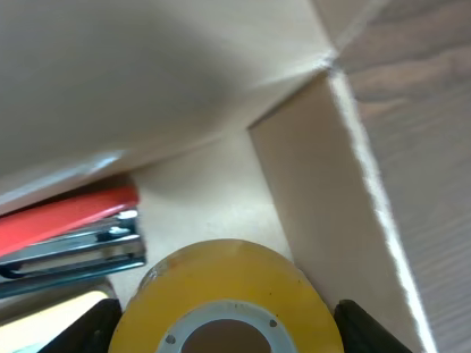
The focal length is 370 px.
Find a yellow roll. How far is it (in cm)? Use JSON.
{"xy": [219, 274], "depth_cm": 7.8}
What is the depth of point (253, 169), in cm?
19.9
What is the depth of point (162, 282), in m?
0.077
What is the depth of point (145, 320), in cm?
7.6
